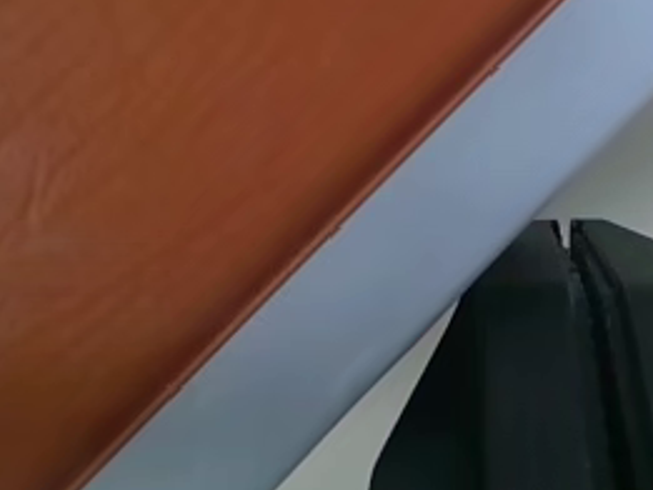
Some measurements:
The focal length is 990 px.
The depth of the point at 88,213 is 8 cm.
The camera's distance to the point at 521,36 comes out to 8 cm.
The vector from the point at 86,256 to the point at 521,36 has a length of 4 cm.
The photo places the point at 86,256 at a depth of 8 cm.
